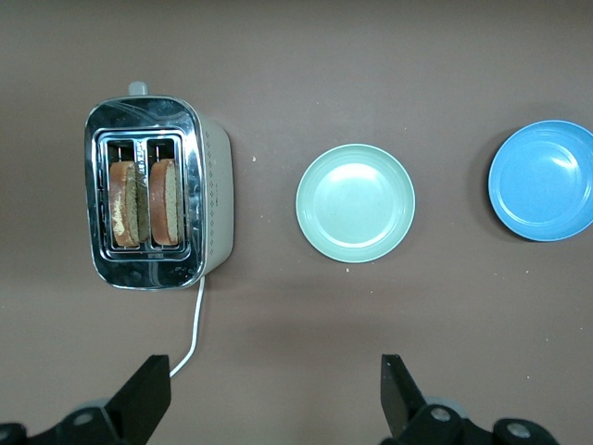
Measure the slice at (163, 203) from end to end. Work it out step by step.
Physical size ≈ 10.0 cm
Opposite edges: (162, 160), (165, 245)
Apparent size = √((165 - 162)² + (245 - 160)²) = 85 px
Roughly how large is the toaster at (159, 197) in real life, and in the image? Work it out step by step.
Physical size ≈ 24.4 cm
Opposite edges: (159, 95), (159, 288)
Apparent size = 288 - 95 = 193 px
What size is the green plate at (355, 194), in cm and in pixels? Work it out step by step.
Physical size ≈ 19.9 cm
Opposite edges: (313, 245), (397, 161)
Apparent size = √((397 - 313)² + (245 - 161)²) = 119 px
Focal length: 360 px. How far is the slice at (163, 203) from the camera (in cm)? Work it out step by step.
Depth = focal length × physical size / apparent size = 360 × 10.0 / 85 = 42.4 cm
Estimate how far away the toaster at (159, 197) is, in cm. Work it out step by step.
Depth = focal length × physical size / apparent size = 360 × 24.4 / 193 = 45.5 cm
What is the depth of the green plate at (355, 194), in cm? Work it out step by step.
Depth = focal length × physical size / apparent size = 360 × 19.9 / 119 = 60.2 cm
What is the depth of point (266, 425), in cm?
66.7
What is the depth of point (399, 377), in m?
0.13
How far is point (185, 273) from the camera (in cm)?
46.2
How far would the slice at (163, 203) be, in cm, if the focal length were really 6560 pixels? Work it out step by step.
Depth = focal length × physical size / apparent size = 6560 × 10.0 / 85 = 771.8 cm
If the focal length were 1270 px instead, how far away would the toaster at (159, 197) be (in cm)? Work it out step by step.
Depth = focal length × physical size / apparent size = 1270 × 24.4 / 193 = 160.6 cm
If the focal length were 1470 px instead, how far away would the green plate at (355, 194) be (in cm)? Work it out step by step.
Depth = focal length × physical size / apparent size = 1470 × 19.9 / 119 = 245.8 cm
